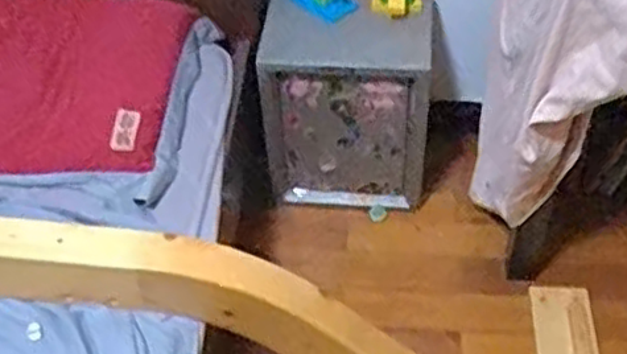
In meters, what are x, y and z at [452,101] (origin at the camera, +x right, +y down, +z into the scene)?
(0.294, -0.161, 1.743)

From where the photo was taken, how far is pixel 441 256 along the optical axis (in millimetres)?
1611

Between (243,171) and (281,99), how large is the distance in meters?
0.19

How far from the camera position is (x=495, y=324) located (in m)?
1.50

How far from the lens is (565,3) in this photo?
1132mm

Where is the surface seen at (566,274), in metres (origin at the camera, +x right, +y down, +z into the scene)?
(0.516, 0.198, 1.655)

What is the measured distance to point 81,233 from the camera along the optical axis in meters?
1.14

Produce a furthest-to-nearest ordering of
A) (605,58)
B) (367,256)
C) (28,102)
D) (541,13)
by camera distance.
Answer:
(367,256), (28,102), (541,13), (605,58)

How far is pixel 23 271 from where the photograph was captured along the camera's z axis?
3.789 feet

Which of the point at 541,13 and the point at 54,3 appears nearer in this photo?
the point at 541,13

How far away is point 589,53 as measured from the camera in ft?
3.67

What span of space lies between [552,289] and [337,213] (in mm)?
448

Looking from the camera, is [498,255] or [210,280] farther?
[498,255]

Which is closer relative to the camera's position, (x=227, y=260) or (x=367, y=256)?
(x=227, y=260)

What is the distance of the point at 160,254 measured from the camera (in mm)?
1148

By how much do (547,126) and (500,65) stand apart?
329mm

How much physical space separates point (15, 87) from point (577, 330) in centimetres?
108.5

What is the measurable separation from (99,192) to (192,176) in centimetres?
14.6

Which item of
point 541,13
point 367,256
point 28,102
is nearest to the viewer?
point 541,13

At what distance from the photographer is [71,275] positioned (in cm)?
114.9

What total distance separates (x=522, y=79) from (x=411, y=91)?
0.20 m

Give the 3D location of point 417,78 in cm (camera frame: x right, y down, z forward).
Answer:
(18.6, -17.4, 146.2)

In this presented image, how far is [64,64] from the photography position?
149.3cm
